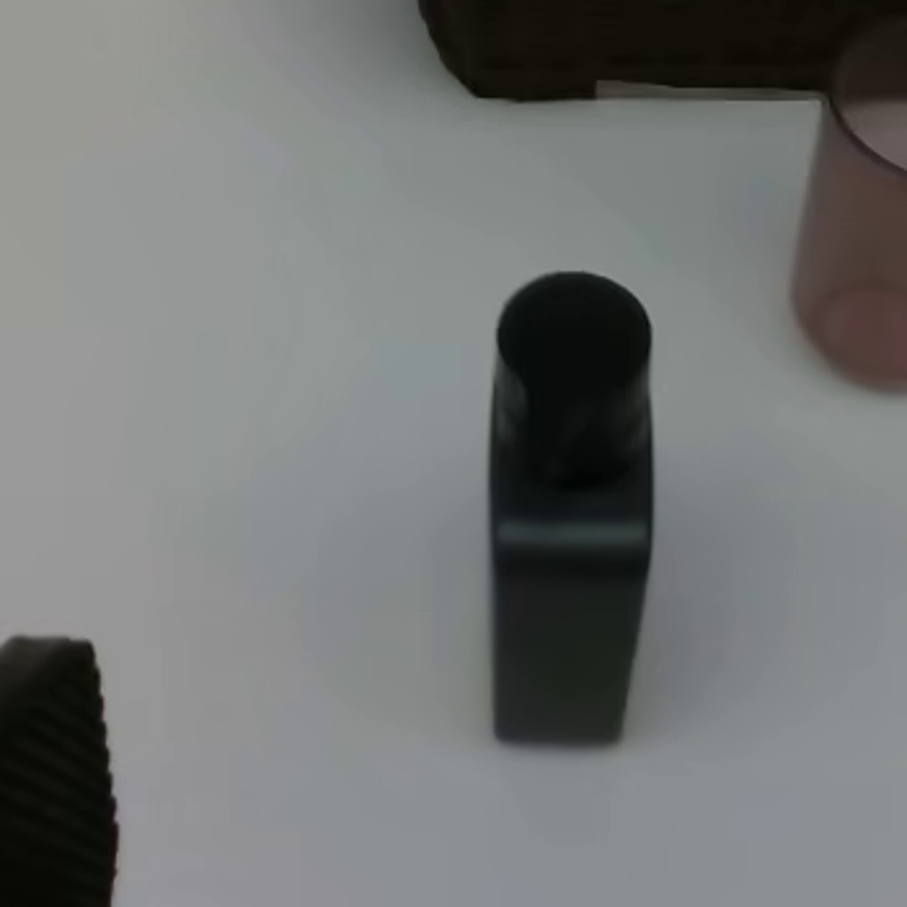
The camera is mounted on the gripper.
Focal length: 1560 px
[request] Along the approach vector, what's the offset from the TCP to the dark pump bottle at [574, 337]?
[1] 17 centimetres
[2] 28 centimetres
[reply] [1] 17 centimetres
